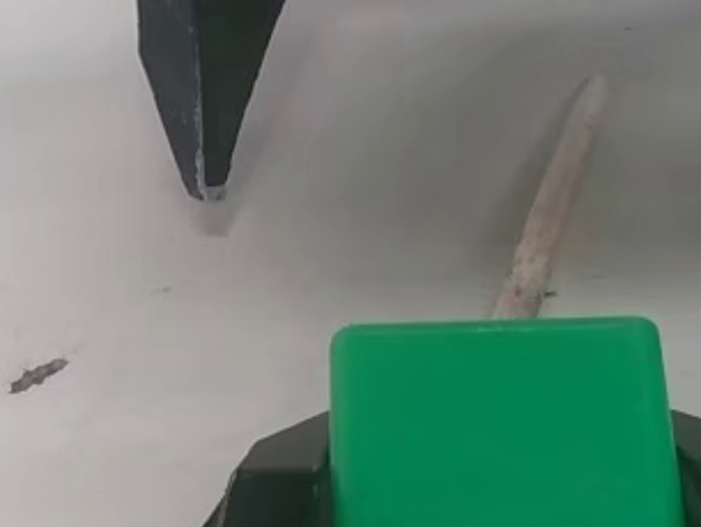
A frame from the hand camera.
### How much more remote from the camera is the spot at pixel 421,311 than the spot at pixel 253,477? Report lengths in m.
0.034

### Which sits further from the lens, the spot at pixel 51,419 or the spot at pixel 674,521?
spot at pixel 51,419

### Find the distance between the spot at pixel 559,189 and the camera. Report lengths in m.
0.115

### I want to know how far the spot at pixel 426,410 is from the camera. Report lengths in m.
0.074

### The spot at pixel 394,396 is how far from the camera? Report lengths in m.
0.075

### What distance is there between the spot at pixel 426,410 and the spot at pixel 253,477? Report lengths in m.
0.015

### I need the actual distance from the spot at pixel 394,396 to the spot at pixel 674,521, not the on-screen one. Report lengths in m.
0.024

